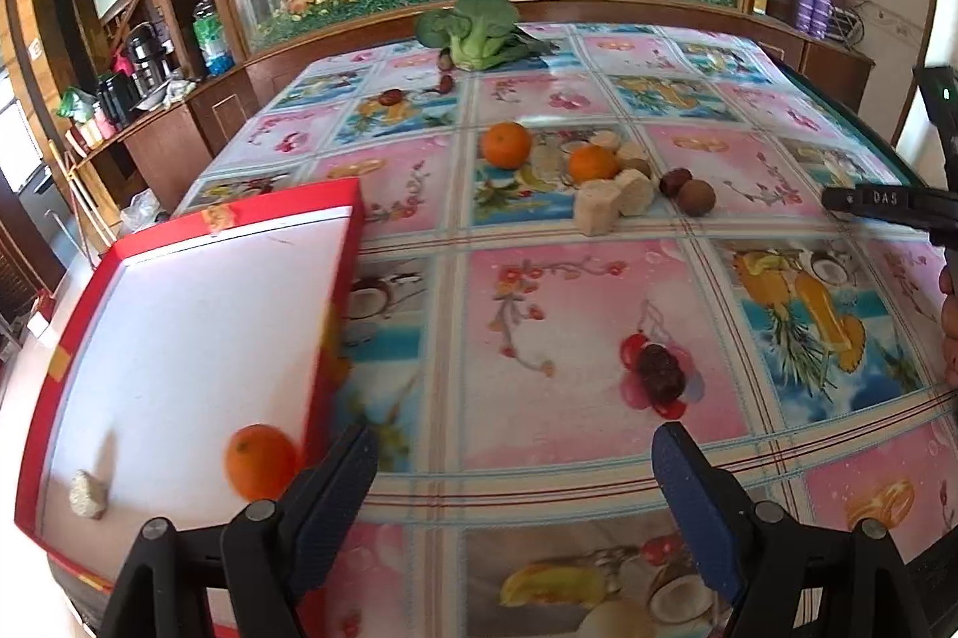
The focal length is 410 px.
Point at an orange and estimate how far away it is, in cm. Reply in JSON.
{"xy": [260, 457], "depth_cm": 12.7}
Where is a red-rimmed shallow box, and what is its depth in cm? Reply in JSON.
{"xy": [202, 324], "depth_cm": 20.2}
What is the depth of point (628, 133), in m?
0.31
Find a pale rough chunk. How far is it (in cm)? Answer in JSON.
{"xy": [596, 199], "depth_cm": 21.7}
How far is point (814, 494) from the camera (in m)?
0.13
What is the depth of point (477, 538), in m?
0.14
